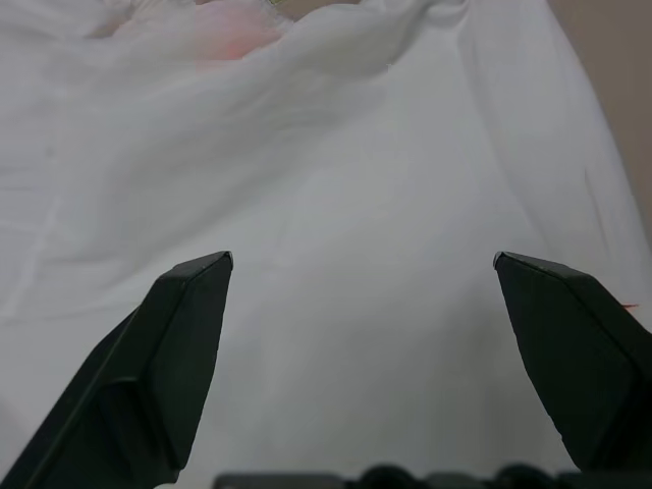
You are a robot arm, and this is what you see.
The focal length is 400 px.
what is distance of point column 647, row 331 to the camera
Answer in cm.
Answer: 6.5 centimetres.
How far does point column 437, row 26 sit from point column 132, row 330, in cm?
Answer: 21.6 centimetres.
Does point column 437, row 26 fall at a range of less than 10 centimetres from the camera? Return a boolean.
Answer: False
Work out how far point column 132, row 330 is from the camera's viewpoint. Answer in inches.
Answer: 2.5 inches.
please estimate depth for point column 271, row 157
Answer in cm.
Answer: 18.3 centimetres.
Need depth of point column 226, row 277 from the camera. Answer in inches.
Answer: 3.9 inches.
